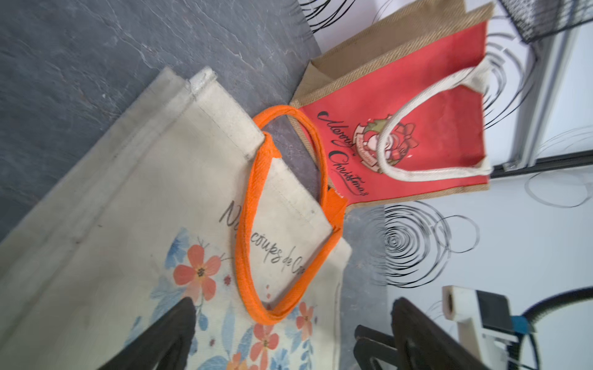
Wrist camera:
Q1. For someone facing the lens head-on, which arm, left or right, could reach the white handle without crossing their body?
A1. left

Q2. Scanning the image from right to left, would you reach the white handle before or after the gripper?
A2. before

